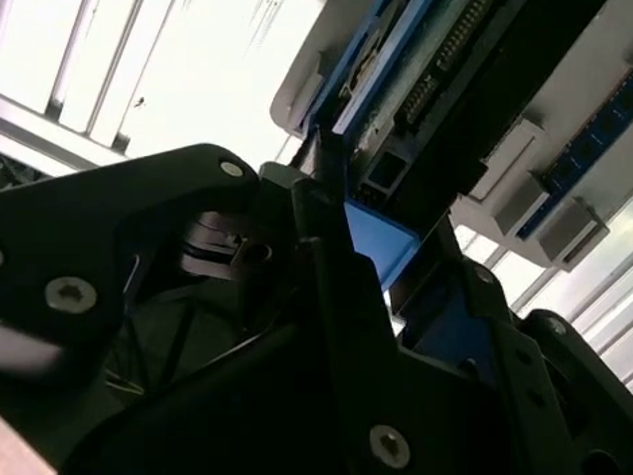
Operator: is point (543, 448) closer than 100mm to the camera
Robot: yes
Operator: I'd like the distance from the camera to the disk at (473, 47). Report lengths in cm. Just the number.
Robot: 11.4
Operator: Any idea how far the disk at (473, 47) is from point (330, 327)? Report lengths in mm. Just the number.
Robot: 73
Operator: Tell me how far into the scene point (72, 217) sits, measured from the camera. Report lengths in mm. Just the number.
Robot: 79
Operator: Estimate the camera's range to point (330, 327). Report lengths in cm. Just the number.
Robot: 7.8
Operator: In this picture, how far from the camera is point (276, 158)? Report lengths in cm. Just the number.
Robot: 31.7
